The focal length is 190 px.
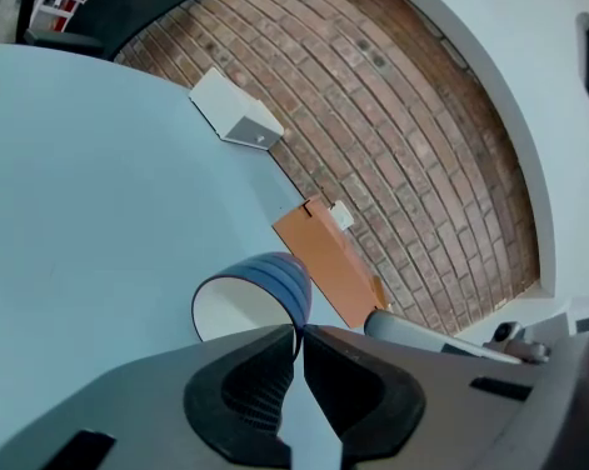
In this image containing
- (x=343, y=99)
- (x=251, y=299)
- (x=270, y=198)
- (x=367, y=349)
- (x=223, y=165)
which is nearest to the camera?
(x=367, y=349)

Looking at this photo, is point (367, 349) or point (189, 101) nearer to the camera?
point (367, 349)

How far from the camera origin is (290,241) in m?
0.302

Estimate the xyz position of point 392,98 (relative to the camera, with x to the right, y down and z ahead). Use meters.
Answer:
(0.272, -0.385, 0.426)

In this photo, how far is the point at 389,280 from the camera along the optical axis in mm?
601

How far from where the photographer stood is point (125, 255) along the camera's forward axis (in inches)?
4.21

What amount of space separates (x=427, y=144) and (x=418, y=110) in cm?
10.0

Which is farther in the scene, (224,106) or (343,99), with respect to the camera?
(343,99)

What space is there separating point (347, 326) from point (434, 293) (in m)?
0.494

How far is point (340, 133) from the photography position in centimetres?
49.0

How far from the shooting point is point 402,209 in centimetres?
52.1

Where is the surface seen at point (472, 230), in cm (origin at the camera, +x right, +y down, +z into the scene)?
(58.3, -1.4, 48.4)

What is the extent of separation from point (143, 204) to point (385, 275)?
2.163ft

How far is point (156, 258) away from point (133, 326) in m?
0.055

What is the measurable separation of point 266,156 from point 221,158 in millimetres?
233

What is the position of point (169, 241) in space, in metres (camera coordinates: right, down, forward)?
(-0.106, 0.006, 0.144)

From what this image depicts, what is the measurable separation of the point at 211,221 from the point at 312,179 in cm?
40.7

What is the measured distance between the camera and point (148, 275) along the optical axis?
0.114 m

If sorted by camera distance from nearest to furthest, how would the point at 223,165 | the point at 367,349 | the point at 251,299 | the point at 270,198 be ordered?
the point at 367,349
the point at 251,299
the point at 223,165
the point at 270,198

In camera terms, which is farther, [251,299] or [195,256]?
[195,256]

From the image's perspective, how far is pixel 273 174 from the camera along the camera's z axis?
0.466 meters

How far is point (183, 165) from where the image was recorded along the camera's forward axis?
20.8 cm

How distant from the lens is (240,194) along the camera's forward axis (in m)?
0.283
